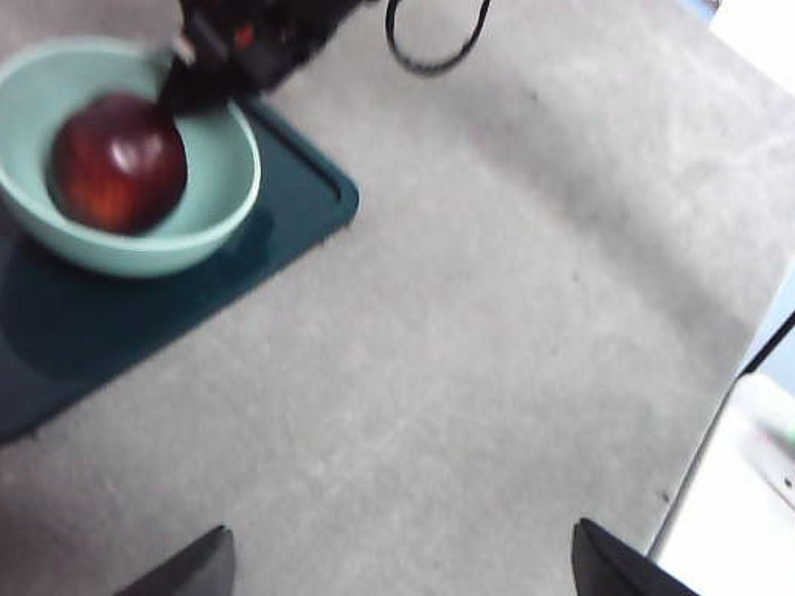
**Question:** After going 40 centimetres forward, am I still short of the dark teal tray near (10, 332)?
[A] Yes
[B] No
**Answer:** [B] No

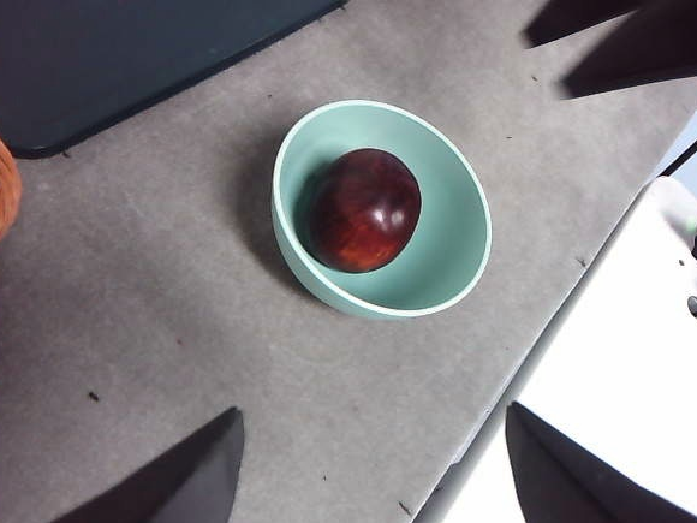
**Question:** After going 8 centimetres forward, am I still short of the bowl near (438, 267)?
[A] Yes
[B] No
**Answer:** [A] Yes

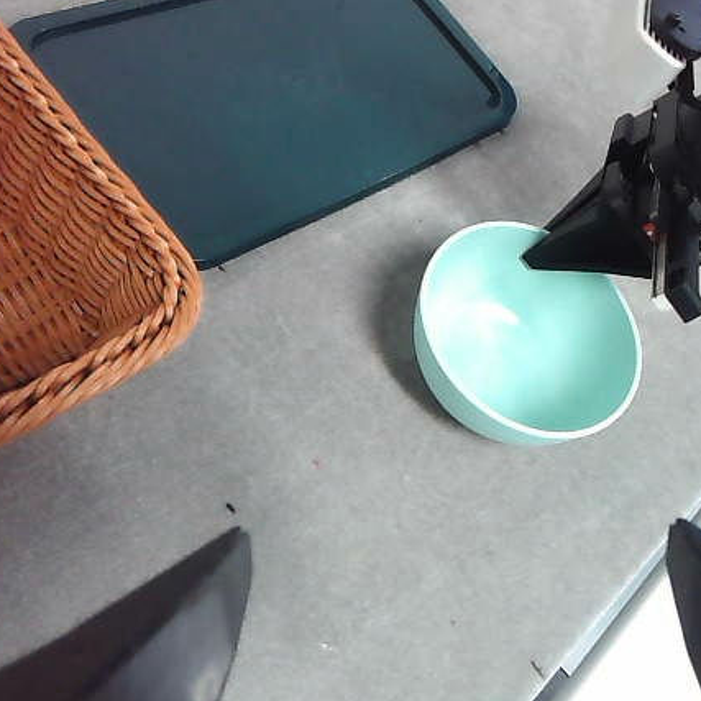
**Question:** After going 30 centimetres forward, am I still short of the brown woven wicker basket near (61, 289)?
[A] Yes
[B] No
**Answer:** [B] No

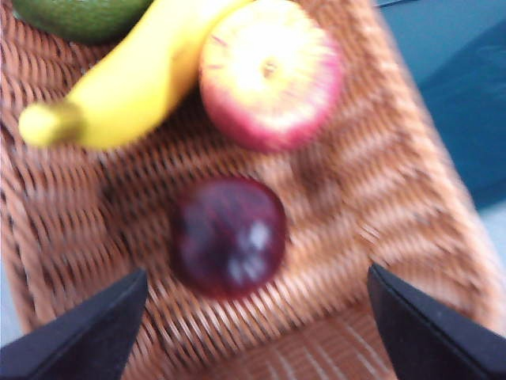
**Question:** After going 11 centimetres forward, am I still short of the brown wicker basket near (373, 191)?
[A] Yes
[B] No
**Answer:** [B] No

